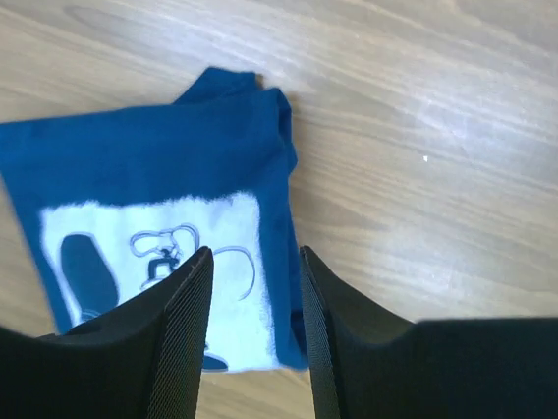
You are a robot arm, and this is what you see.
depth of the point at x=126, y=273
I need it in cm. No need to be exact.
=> I'd estimate 26 centimeters.
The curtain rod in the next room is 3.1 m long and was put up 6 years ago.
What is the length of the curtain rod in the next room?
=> 3.1 m
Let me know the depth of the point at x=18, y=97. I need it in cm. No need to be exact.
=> 28 centimeters from the camera.
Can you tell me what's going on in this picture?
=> A gripper with two dark fingers is over a folded navy cloth with a white printed panel, lying on a wood-grain surface.
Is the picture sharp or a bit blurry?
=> It's a bit blurry, with the cloth and table looking soft.
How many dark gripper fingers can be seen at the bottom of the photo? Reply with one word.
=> Two
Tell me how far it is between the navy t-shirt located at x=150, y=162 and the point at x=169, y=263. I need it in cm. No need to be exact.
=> approx 7 centimeters
